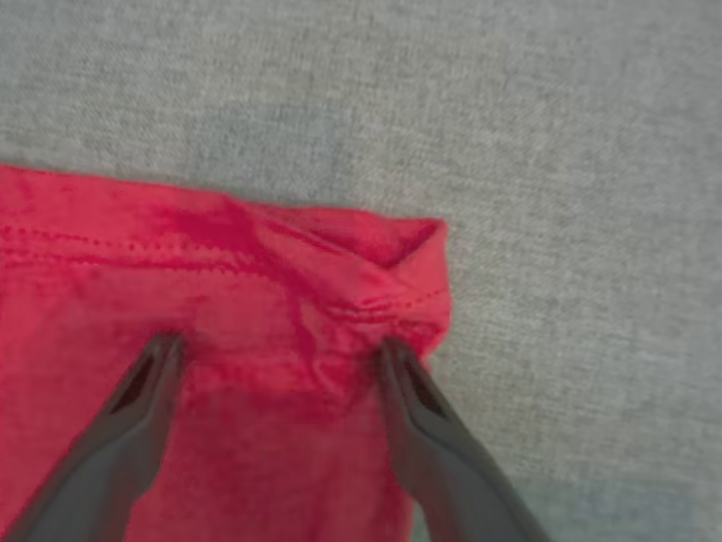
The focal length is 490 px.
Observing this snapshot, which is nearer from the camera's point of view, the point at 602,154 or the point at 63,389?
the point at 63,389

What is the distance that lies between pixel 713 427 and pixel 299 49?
0.380 feet

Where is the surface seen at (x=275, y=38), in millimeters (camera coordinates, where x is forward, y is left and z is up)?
(108, 19, 51)

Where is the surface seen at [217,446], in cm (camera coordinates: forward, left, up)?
(10.2, 3.1, -3.9)

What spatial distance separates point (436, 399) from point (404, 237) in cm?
3.7

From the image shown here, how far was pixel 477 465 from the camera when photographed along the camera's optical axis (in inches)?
3.17

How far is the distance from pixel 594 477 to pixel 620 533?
0.044ft

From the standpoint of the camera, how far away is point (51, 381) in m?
0.097

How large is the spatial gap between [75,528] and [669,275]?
12.2 centimetres

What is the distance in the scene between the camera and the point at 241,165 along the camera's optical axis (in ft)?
0.357

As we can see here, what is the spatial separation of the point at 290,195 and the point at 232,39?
0.036 metres

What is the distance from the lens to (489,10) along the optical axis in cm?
11.7

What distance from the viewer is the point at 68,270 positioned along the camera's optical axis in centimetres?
9.9

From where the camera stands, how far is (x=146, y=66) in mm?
104

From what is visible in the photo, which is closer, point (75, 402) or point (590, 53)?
point (75, 402)

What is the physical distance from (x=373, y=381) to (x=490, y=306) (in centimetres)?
3.0

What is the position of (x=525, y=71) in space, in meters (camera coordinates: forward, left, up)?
(0.117, -0.035, 0.043)

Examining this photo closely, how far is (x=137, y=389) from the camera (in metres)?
0.086

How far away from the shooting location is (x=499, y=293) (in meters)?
0.112

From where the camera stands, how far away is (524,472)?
105 millimetres
